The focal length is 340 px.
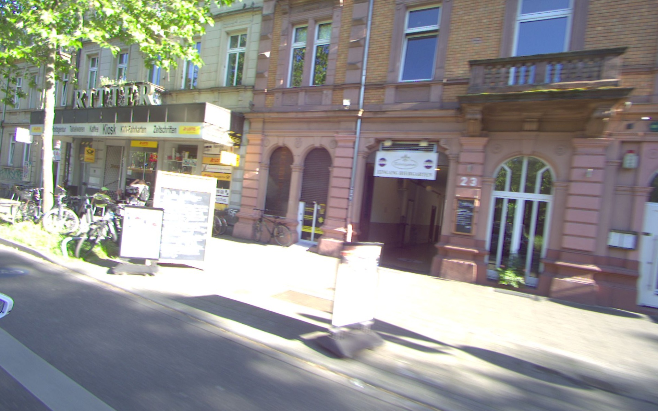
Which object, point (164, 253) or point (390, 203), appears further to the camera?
point (390, 203)

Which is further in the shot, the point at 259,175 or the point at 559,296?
the point at 259,175

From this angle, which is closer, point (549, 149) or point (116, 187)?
point (549, 149)

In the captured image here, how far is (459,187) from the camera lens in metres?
8.96

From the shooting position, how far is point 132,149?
52.0 feet

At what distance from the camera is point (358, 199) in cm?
1050

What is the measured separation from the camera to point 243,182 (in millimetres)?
12494

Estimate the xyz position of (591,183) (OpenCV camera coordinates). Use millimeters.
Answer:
(5945, -687, 7698)

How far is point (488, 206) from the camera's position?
28.8 feet

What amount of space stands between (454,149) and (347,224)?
3.70 meters

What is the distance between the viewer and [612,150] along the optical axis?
25.2 feet

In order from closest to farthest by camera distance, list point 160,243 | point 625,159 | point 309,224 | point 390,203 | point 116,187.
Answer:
point 160,243 < point 625,159 < point 309,224 < point 390,203 < point 116,187

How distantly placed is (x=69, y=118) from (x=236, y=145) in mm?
8206

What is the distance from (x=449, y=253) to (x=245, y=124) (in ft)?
27.3

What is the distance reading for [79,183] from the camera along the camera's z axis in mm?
17994

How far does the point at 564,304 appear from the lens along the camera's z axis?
7.19 meters

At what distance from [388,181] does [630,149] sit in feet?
26.2

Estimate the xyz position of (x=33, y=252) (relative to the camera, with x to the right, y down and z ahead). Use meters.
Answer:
(-5.72, 0.71, 6.50)

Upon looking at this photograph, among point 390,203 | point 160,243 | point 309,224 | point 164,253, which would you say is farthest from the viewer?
point 390,203

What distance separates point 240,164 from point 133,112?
14.6 feet

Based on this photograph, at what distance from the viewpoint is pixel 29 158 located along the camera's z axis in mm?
20179

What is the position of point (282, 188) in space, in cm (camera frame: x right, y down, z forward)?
(-172, -90, 1200)

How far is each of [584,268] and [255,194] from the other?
968cm
